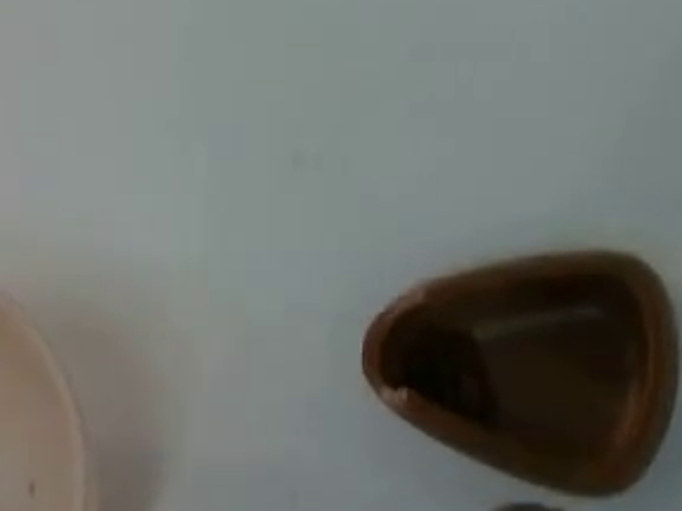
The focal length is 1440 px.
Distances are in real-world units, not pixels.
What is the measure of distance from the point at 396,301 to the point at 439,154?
0.07 metres

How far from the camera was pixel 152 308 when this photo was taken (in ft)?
1.59

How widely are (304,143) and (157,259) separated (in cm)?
6.4

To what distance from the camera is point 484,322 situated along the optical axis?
1.456ft

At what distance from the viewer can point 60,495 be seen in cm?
45.8

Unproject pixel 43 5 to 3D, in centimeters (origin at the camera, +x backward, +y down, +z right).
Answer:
(-54.0, -9.2, -10.9)

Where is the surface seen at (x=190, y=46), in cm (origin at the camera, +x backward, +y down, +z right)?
(-52.2, -7.6, -5.4)

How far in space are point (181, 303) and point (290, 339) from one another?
4.0 centimetres

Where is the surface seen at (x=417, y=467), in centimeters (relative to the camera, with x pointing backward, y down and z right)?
(-44.6, 6.5, 2.4)

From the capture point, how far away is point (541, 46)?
1.625 feet

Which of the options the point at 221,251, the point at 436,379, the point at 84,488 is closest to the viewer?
the point at 84,488

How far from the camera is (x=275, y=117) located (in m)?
0.50

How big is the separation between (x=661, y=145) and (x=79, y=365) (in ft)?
0.67

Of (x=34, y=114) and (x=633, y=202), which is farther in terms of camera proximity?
(x=34, y=114)

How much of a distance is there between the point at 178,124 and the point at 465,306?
132mm

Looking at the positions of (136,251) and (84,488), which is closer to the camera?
(84,488)

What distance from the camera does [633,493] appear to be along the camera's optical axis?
43.1 cm

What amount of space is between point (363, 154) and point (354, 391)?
8.4cm

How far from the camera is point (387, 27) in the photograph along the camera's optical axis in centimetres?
51.0

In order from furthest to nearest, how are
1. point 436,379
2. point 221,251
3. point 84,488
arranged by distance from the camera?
point 221,251 → point 436,379 → point 84,488

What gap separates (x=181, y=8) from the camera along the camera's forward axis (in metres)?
0.53

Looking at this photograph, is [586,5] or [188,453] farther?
[586,5]

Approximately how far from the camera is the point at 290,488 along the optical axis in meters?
0.45
